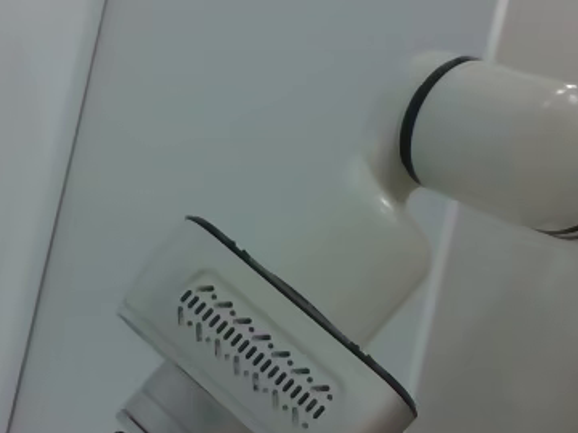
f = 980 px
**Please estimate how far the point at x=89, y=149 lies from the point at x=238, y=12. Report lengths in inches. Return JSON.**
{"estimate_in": 8.2}

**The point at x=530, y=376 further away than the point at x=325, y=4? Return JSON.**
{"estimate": true}

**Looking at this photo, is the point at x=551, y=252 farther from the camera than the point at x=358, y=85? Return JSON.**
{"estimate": true}

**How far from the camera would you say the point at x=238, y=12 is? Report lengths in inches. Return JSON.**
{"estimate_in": 39.0}

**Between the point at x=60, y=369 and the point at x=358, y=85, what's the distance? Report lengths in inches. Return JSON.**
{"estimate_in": 16.6}

